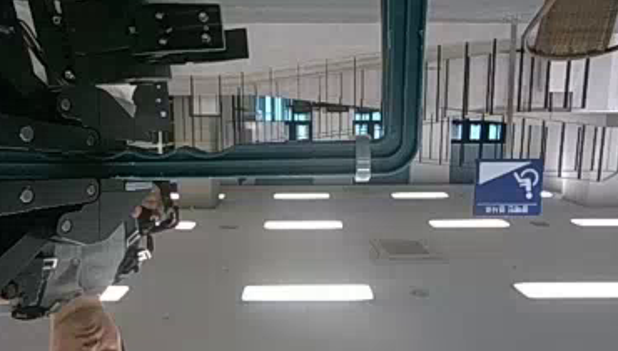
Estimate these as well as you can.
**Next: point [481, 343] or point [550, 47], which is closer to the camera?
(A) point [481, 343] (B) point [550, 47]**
B

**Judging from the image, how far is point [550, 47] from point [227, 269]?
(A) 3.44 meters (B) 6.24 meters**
A

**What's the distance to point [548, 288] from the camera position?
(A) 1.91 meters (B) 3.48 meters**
B

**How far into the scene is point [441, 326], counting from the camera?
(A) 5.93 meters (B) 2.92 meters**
B

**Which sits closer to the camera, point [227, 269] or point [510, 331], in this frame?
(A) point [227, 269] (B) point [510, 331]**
B

